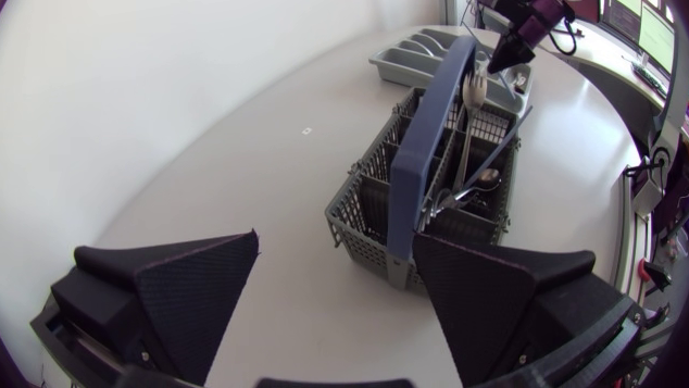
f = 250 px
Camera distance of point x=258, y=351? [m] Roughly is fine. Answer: approximately 0.25 meters
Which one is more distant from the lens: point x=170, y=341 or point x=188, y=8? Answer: point x=188, y=8
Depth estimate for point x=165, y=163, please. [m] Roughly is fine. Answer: approximately 0.52 meters
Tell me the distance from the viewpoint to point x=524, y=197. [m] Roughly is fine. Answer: approximately 0.30 meters
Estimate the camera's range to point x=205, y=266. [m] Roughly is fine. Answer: approximately 0.06 meters
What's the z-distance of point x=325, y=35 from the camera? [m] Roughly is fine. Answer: approximately 0.68 meters
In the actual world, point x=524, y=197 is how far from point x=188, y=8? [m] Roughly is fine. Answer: approximately 0.77 meters
